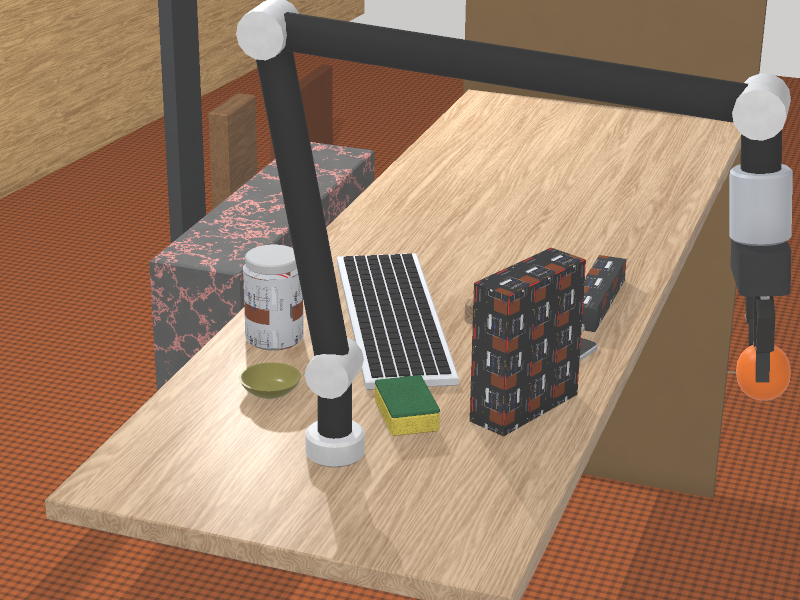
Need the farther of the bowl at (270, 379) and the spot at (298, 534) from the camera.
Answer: the bowl at (270, 379)
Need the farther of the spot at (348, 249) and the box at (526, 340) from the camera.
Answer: the spot at (348, 249)
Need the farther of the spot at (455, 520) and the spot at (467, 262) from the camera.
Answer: the spot at (467, 262)
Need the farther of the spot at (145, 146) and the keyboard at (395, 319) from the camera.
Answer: the spot at (145, 146)
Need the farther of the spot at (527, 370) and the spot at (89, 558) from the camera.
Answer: the spot at (89, 558)
